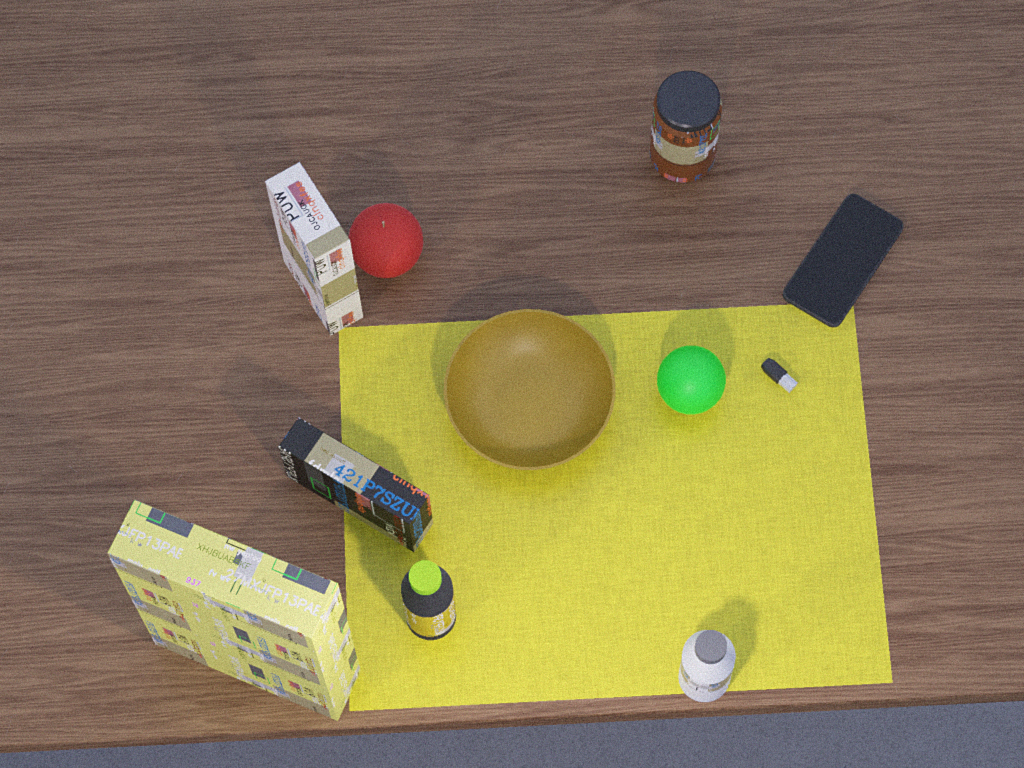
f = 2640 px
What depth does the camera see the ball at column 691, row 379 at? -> about 2.61 metres
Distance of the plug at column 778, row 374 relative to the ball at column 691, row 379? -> about 0.11 metres
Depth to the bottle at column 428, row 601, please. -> about 2.49 metres
